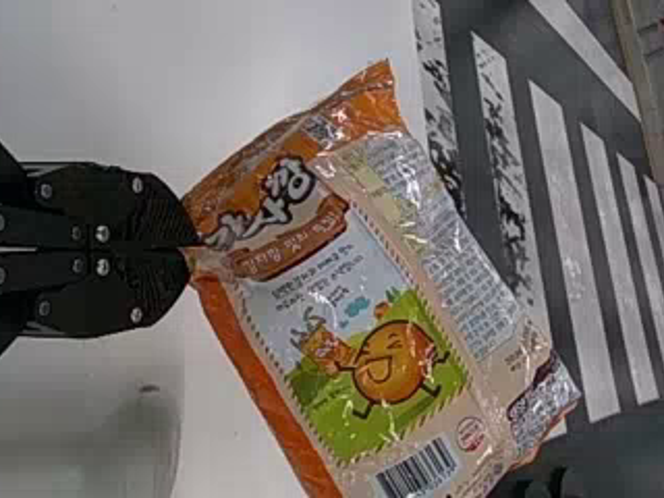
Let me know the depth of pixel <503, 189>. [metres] 2.436
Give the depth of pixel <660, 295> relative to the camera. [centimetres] 425.2
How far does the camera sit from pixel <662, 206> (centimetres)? 520.3
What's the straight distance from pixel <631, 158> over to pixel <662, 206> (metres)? 0.978
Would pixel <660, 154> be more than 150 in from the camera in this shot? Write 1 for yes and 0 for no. 1
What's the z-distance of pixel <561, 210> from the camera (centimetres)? 296.5
